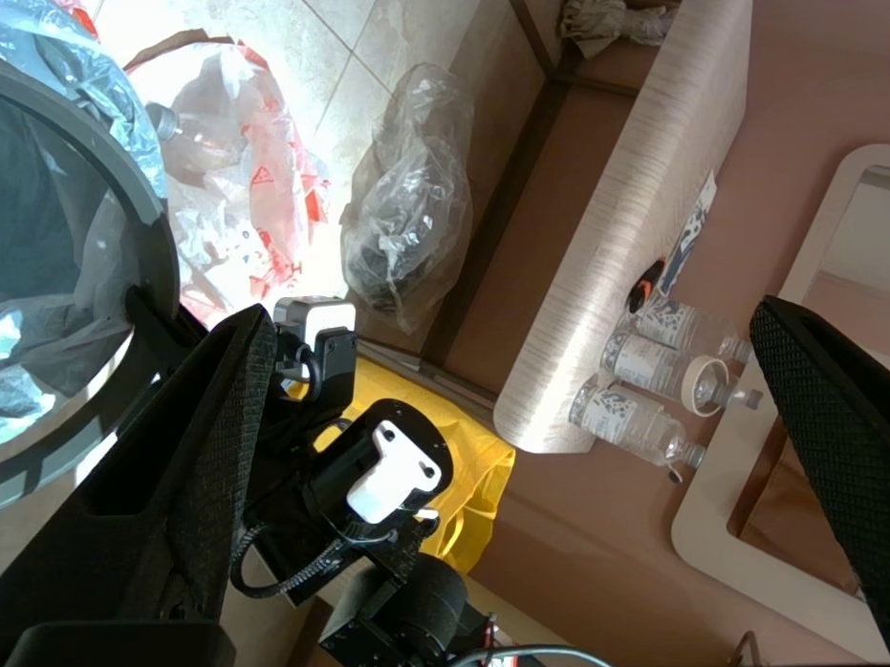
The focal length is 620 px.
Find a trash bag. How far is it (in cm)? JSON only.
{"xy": [404, 240], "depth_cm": 84.3}
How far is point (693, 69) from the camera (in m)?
0.760
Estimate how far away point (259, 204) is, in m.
0.529
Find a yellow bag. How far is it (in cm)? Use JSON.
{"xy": [481, 452], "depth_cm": 82.2}
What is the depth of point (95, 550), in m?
0.072
